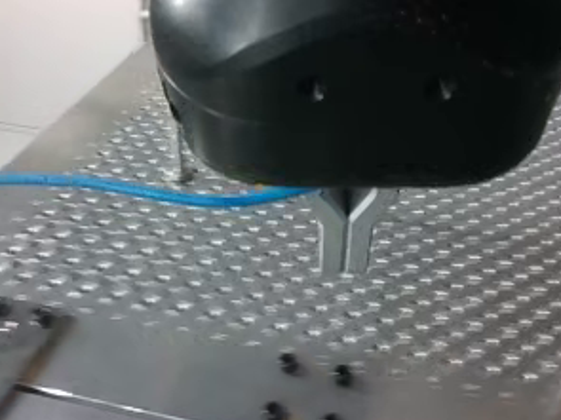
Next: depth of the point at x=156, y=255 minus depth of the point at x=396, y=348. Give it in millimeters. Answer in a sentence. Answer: Depth difference is 55 mm.
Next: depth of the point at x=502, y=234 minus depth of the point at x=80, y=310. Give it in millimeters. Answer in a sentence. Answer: Depth difference is 66 mm.
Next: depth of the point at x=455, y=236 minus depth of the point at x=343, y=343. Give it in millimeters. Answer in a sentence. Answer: Depth difference is 74 mm.
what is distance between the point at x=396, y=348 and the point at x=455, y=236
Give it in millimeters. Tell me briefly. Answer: About 114 mm apart.
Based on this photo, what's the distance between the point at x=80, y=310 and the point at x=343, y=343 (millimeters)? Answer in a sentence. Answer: I'd say 153 mm.
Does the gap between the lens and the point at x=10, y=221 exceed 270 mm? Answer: yes
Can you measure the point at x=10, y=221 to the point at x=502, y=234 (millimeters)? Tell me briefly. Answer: Close to 341 mm.
